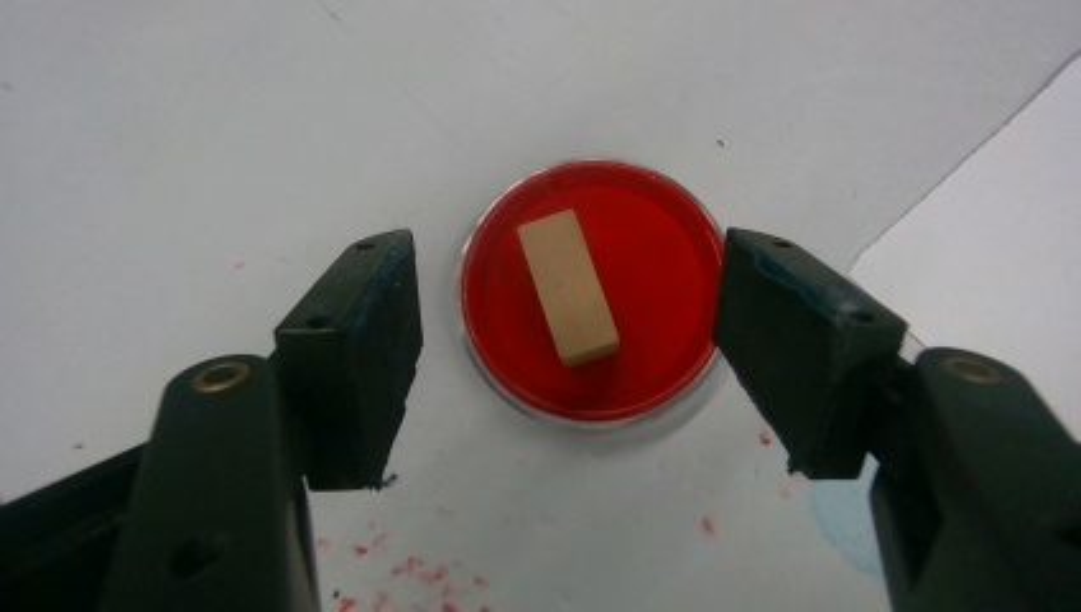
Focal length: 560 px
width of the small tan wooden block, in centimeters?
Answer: Approximately 1.5cm.
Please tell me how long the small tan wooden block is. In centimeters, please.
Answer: Estimated 3.7cm.
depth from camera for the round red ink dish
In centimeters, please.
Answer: About 15.8cm.
